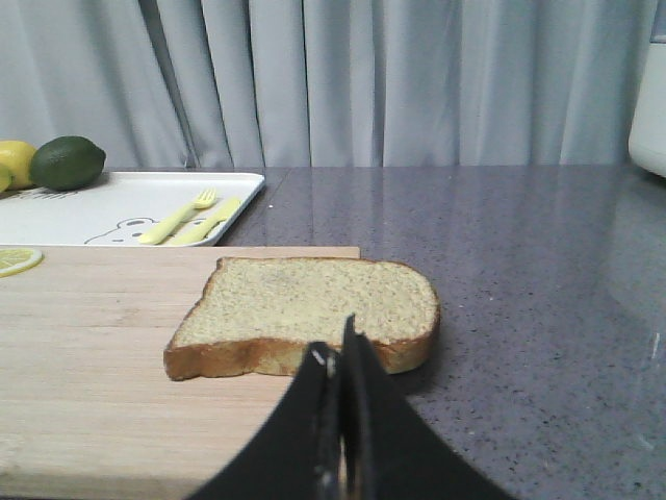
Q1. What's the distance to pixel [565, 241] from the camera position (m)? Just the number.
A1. 0.469

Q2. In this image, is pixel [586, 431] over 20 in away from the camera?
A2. no

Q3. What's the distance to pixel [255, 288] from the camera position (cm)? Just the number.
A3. 31.3

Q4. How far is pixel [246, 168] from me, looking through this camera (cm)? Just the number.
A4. 78.1

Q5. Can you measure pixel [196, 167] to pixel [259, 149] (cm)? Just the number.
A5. 10.4

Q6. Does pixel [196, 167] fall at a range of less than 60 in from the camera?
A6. yes

